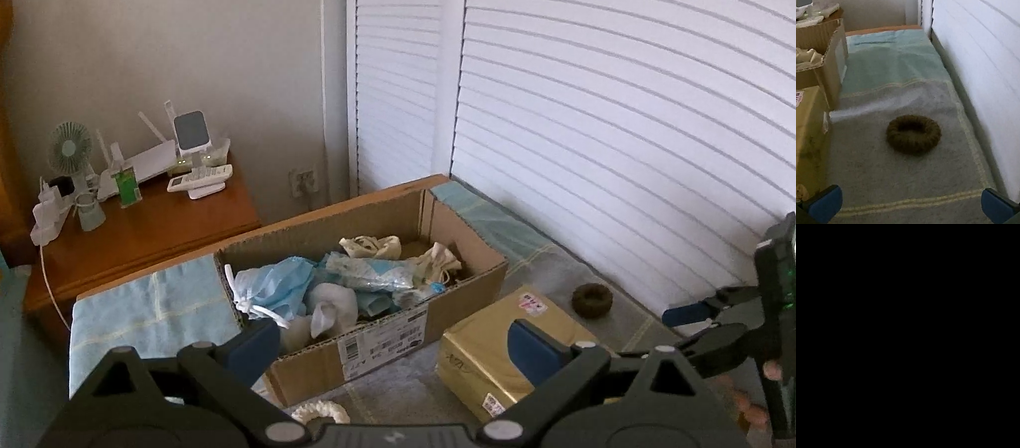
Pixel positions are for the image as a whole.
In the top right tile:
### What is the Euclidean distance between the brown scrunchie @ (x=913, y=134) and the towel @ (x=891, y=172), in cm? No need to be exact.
4 cm

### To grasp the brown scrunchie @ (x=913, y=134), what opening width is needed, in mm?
50 mm

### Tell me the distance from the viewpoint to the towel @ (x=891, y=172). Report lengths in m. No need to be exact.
0.19 m

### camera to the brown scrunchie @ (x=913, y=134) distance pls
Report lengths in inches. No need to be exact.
8 in

